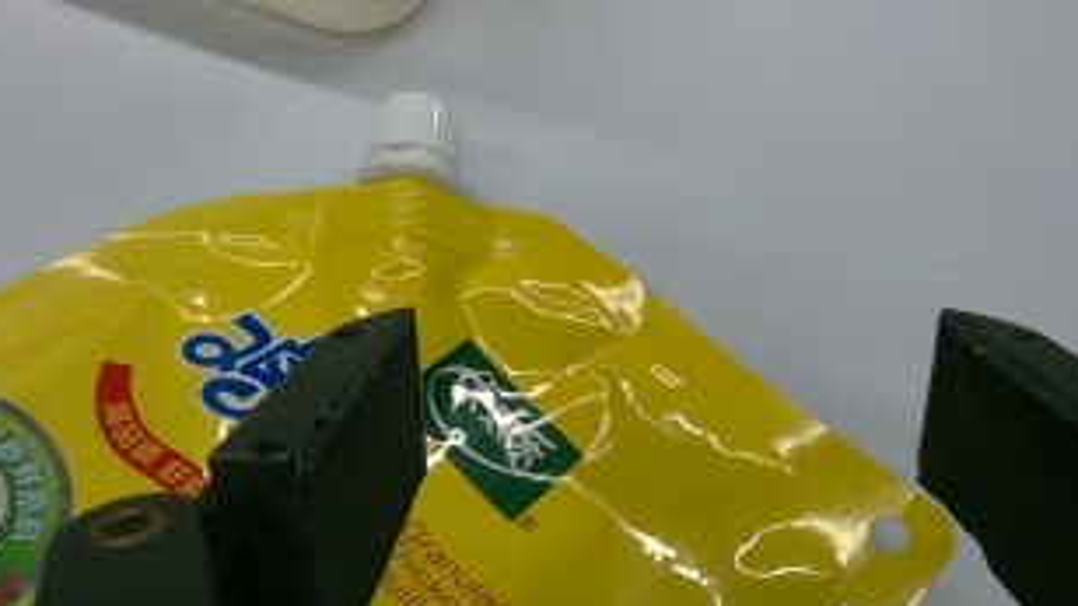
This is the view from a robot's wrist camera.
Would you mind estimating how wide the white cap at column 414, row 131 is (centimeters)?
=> ~1.8cm
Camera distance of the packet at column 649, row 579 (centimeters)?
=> ~13.1cm
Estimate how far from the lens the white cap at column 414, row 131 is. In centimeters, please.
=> ~16.1cm
